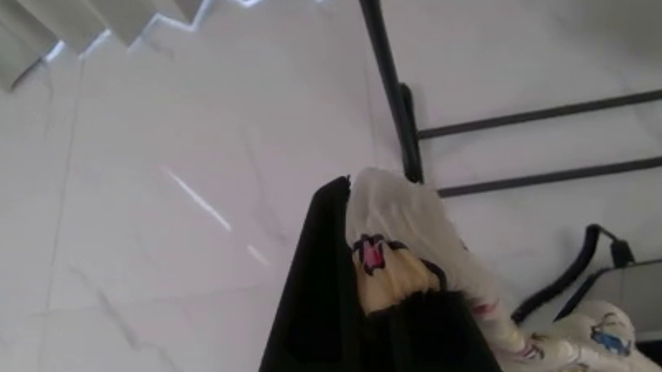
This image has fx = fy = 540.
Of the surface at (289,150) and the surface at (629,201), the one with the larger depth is the surface at (289,150).
